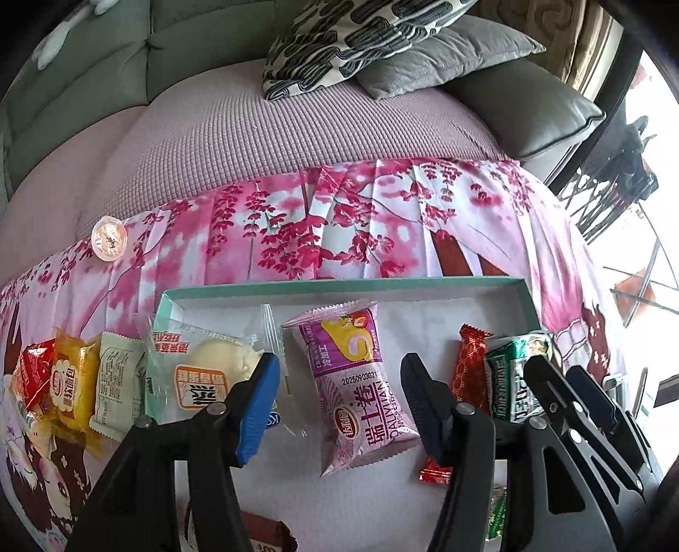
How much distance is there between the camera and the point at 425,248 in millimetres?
222

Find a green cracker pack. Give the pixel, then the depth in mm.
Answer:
(509, 374), 135 mm

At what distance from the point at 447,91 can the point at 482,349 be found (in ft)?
1.654

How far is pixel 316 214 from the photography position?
0.750 feet

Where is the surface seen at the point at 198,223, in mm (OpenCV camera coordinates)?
(-135, -67, 220)

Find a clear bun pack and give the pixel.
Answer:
[204,370]

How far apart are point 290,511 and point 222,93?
55.8 cm

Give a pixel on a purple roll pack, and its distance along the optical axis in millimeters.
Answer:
(357, 382), 134 millimeters

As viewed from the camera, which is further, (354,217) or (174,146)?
(174,146)

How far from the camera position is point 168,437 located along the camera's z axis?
0.062 m

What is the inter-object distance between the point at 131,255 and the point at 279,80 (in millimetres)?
326

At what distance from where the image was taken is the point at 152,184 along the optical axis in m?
0.249

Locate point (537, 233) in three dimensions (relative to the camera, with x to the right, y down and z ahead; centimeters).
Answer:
(24.2, -7.2, 24.4)

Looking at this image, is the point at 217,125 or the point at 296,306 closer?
the point at 296,306

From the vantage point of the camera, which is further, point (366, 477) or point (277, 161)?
point (277, 161)

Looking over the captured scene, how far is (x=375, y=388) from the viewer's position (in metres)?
0.133

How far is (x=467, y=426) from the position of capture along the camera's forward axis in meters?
0.067

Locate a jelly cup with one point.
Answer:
(109,242)

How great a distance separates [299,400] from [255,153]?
270mm

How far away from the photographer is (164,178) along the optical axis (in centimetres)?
25.2

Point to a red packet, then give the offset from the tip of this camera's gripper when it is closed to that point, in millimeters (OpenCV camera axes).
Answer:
[471,365], offset (97, 19, 36)

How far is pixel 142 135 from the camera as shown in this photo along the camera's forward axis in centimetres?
29.3
